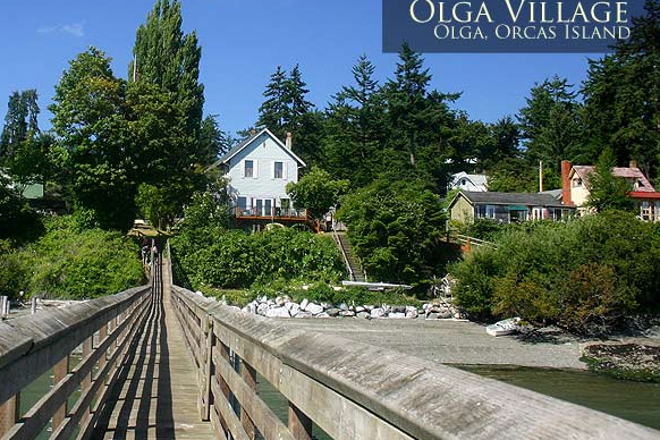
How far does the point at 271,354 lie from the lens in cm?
303

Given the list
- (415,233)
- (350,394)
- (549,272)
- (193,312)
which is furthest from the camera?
(415,233)

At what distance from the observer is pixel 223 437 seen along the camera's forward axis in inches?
198

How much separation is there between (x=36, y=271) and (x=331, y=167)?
34771 millimetres

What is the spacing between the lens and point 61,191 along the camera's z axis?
5956 cm

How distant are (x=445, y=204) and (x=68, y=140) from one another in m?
30.4

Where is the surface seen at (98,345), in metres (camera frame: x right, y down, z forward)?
(-1.93, 1.04, 6.29)

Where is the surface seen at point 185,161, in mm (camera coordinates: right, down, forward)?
(-10214, -4126, 53463)

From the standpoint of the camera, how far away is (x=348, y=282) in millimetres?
42693

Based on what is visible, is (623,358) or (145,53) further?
(145,53)

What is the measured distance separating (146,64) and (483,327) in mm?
33518

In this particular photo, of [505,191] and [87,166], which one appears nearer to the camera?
[87,166]

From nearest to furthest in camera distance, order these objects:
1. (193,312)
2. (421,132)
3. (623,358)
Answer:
1. (193,312)
2. (623,358)
3. (421,132)

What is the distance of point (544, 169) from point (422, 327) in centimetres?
4093

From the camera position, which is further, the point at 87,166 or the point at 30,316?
the point at 87,166

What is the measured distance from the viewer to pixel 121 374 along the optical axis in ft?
32.6

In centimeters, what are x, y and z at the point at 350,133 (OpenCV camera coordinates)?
(195, -807, 7036)

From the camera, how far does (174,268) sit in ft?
137

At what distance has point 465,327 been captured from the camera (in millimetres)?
36320

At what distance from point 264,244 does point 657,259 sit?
21.1m

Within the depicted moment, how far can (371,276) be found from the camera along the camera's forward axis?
44.3 m

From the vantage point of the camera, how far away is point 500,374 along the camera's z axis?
1044 inches

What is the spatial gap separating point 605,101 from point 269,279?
38.8 m
